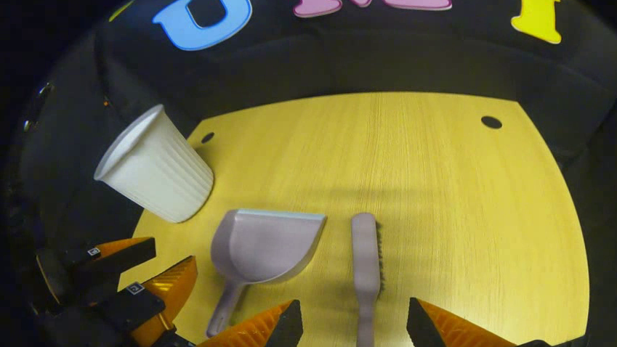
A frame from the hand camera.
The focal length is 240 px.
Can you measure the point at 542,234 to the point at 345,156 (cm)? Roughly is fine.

That's roughly 41 cm.

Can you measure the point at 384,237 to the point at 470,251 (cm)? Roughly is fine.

That's roughly 14 cm.

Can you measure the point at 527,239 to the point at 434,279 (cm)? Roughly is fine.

That's roughly 18 cm.

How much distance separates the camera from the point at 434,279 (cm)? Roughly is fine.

The point at 434,279 sits about 25 cm away.

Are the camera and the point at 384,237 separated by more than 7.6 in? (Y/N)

Y

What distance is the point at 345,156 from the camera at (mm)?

It's roughly 465 mm from the lens.

